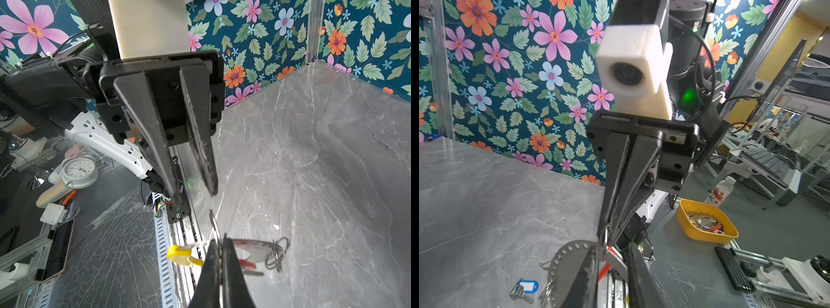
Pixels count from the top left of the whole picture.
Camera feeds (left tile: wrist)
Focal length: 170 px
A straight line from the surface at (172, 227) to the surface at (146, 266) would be 10.6 cm long.
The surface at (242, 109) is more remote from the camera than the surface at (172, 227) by 18.6 cm.
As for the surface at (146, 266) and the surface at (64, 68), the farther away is the surface at (146, 266).
